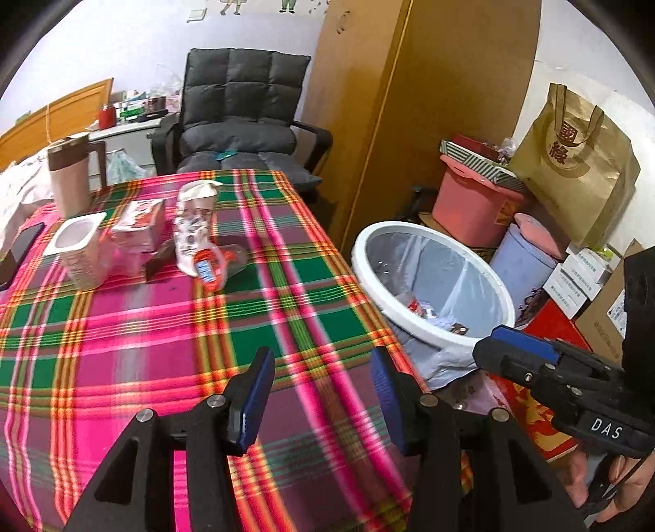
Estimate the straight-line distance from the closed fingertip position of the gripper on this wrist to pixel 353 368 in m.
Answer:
0.07

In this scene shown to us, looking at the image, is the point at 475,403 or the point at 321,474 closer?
the point at 321,474

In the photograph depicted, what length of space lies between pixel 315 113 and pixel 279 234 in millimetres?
897

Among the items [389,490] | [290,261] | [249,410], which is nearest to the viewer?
[249,410]

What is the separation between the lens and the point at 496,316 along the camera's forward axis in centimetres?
29.7

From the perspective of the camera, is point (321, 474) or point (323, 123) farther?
point (323, 123)

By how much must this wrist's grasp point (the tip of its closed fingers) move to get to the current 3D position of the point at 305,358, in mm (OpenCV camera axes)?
(-14, 19, 55)

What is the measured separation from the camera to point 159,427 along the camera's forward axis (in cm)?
6.0

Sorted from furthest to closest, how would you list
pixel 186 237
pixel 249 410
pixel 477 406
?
pixel 477 406 > pixel 186 237 > pixel 249 410

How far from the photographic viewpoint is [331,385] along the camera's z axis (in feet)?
0.56

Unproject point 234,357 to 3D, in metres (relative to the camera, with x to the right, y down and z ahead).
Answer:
(-0.067, 0.052, 0.172)

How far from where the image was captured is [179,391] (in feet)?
0.46

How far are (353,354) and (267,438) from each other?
94 millimetres

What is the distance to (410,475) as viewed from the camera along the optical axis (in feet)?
0.42

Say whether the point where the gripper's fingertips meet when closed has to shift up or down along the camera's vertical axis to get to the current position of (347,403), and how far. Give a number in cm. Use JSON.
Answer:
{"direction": "down", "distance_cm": 4.7}

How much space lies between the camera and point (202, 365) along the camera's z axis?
0.525 ft

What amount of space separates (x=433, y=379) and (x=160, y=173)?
0.78 meters

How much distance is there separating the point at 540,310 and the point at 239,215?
0.71 metres

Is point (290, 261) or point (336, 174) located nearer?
point (290, 261)

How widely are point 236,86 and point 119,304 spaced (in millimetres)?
793

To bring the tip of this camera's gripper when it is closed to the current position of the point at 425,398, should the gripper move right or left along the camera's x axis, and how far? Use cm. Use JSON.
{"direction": "right", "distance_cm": 3.5}

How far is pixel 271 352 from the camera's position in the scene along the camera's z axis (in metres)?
0.11

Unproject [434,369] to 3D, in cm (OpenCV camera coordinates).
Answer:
(11.4, 8.6, 23.4)

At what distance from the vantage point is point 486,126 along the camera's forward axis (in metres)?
0.55

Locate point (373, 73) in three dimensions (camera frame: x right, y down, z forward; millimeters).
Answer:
(122, -539, 459)

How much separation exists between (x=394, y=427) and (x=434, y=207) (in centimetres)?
74.6

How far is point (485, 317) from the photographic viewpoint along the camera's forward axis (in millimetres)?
323
